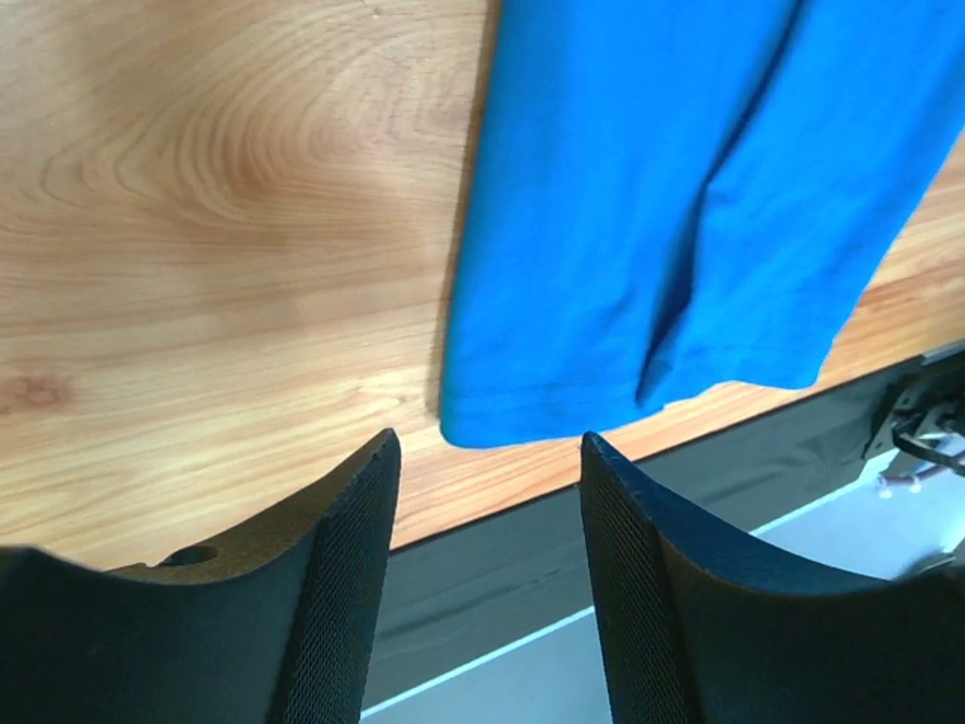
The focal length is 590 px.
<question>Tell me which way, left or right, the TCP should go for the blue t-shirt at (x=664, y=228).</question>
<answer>Looks like right.</answer>
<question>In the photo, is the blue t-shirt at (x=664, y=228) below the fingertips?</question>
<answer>No.</answer>
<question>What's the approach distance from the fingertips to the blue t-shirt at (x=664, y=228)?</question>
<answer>I'd say 8.4 centimeters.</answer>
